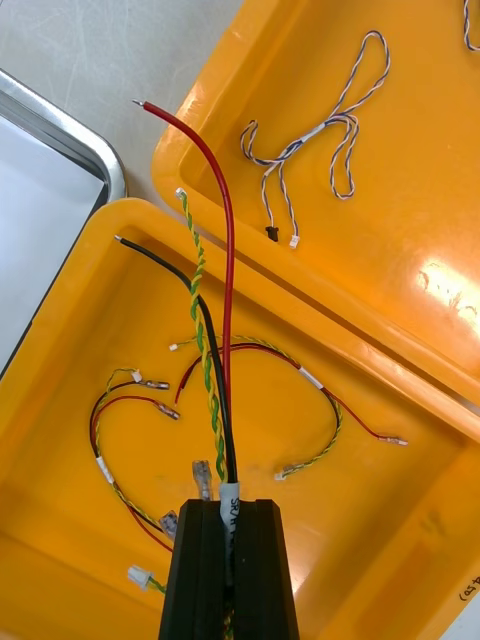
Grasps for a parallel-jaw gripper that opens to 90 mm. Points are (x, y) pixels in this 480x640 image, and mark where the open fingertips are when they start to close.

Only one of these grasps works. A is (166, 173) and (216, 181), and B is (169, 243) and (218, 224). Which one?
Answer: B

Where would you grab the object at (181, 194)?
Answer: [[169, 231], [213, 216]]

